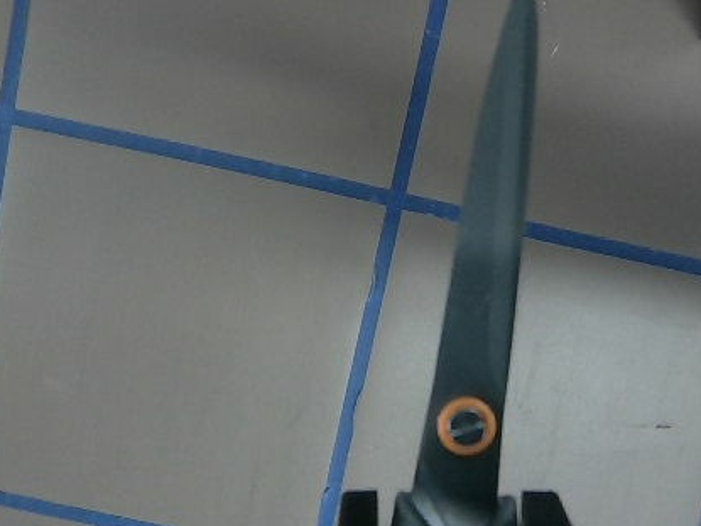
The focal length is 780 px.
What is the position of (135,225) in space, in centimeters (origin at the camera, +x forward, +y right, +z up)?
(48.5, -13.1, 2.3)

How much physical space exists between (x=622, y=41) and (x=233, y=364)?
306mm

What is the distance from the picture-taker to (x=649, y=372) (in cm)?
47.8

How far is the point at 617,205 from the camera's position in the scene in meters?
0.465

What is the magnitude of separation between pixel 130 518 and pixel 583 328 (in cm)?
31.3

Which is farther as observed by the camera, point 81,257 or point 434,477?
point 81,257

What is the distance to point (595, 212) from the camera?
46.6cm

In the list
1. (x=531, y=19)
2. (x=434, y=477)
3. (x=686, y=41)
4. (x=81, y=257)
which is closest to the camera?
(x=434, y=477)

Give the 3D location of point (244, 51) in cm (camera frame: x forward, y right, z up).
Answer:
(46.5, -6.3, 12.5)

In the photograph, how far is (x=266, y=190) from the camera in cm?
47.7

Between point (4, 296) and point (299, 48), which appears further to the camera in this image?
point (4, 296)

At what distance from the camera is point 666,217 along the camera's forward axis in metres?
0.464

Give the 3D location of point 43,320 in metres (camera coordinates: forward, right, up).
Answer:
(0.497, -0.191, -0.036)

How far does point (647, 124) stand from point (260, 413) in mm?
296

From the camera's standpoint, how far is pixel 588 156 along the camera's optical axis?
46.2 centimetres

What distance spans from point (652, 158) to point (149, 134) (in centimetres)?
30.3

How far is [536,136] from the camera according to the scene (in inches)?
18.21

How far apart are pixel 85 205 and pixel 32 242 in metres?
0.041

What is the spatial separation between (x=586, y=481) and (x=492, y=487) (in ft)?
1.237

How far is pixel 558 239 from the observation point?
47.0 centimetres

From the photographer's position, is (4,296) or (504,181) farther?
(4,296)

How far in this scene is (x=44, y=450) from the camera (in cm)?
51.0

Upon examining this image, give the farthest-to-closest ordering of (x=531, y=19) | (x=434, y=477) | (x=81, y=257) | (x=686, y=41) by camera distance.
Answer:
1. (x=81, y=257)
2. (x=686, y=41)
3. (x=531, y=19)
4. (x=434, y=477)
